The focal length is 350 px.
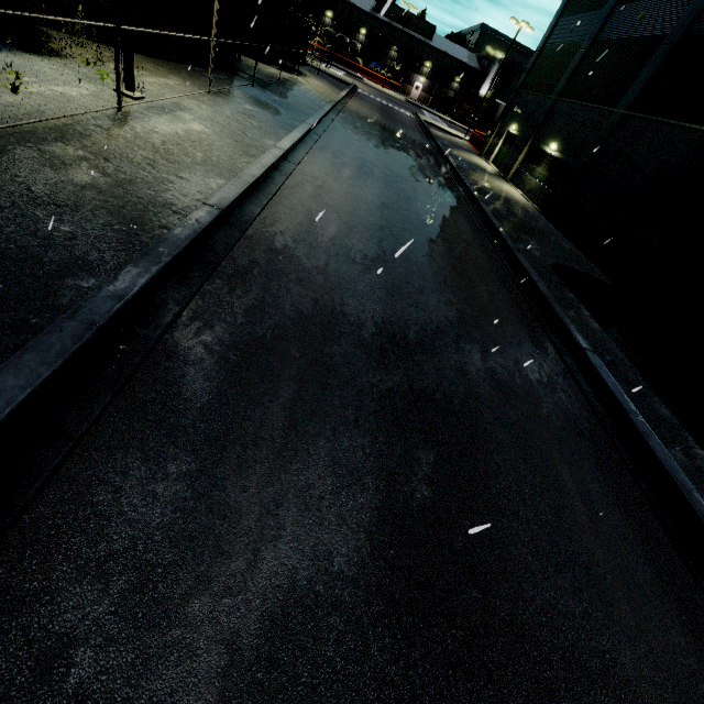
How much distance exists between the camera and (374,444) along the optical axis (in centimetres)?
382

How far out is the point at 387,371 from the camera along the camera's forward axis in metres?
4.82

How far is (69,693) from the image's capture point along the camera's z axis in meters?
1.88

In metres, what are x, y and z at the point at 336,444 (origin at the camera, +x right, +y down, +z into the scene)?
(-0.16, 0.96, 3.64)

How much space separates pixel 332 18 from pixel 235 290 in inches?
2989

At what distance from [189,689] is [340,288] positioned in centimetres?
502

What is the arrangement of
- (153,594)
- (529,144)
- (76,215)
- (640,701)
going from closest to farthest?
(153,594) → (640,701) → (76,215) → (529,144)

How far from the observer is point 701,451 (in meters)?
6.55

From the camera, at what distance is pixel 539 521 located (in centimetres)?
388

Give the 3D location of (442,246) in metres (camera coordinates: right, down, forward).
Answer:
(2.46, -2.85, 9.55)

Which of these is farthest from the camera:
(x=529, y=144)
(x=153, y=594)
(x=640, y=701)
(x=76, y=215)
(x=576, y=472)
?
(x=529, y=144)

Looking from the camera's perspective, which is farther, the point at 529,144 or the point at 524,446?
the point at 529,144

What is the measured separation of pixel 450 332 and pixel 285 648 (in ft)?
16.5

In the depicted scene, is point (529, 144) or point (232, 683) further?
point (529, 144)

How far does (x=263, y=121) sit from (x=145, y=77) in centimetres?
365

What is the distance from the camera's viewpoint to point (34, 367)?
9.13 ft

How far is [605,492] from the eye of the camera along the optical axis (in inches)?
183

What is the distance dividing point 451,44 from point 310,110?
68.8 m

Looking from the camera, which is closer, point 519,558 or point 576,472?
point 519,558

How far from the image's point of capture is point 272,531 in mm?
2816

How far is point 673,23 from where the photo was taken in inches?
590

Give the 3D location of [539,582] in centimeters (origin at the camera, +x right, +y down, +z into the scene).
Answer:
(178, 219, 334)

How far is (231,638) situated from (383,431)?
7.47ft
